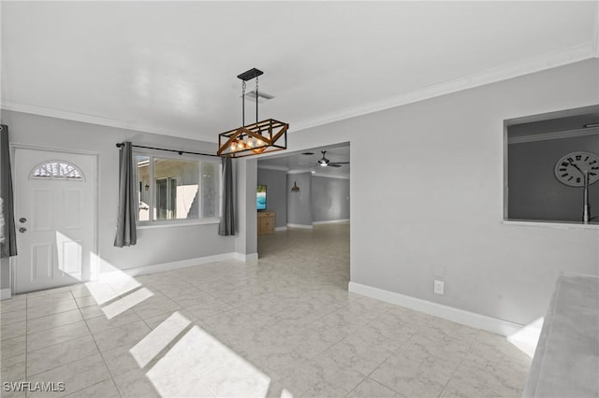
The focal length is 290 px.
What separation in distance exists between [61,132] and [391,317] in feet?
16.6

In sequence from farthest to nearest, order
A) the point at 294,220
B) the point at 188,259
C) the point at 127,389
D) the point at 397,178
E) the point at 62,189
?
the point at 294,220 → the point at 188,259 → the point at 62,189 → the point at 397,178 → the point at 127,389

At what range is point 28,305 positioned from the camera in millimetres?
3566

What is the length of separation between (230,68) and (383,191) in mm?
2287

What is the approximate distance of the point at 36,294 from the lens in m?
3.93

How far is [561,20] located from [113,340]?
4.44 m

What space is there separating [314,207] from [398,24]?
11.7 m

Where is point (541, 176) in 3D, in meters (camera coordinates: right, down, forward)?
(4.06, -0.39, 4.95)

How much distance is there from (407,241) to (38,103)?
5.02m

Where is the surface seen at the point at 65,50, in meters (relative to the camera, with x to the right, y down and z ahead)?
(-2.01, -1.27, 2.53)

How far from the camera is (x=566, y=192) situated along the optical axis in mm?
4730

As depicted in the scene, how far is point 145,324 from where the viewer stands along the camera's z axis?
3.04m

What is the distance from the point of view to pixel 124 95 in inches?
141

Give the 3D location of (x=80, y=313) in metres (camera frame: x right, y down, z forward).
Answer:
(-2.48, 1.29, 3.32)

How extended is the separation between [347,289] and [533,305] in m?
2.15

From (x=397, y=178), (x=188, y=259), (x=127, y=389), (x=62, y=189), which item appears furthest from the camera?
(x=188, y=259)

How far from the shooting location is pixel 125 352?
2.49 m

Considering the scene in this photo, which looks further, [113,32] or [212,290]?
[212,290]

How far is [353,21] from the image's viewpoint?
2.14m

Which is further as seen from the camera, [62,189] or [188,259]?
[188,259]

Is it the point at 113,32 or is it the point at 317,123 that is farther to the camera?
the point at 317,123

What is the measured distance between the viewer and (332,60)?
2.70m

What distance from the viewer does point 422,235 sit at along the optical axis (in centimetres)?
341
